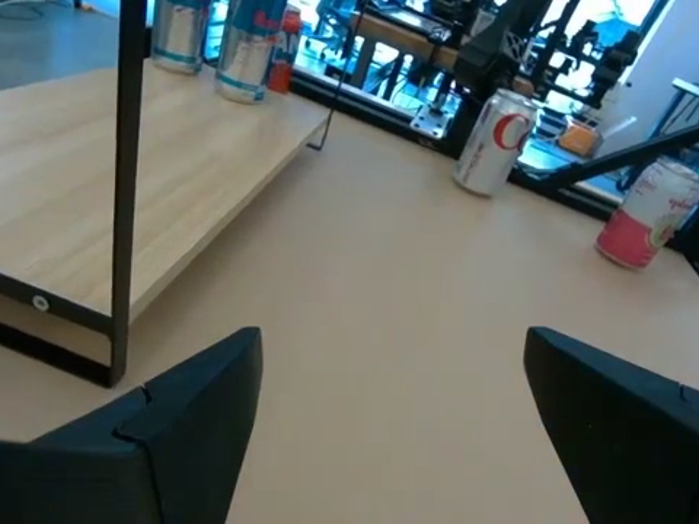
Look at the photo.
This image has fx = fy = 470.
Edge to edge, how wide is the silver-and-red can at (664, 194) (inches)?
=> 2.6 in
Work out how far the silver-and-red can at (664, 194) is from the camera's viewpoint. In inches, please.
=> 20.4 in
